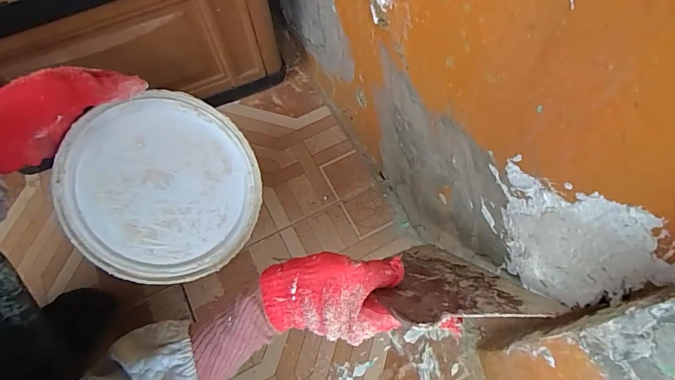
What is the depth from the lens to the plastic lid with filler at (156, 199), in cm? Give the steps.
Edge pixels: (50, 187), (262, 187)
True size across the line of sight ≈ 20.1 cm
Apparent size = 262 - 50 = 212 px
Focal length ≈ 420 px
Distance = focal length × true size / apparent size = 420 × 20.1 / 212 = 39.8 cm
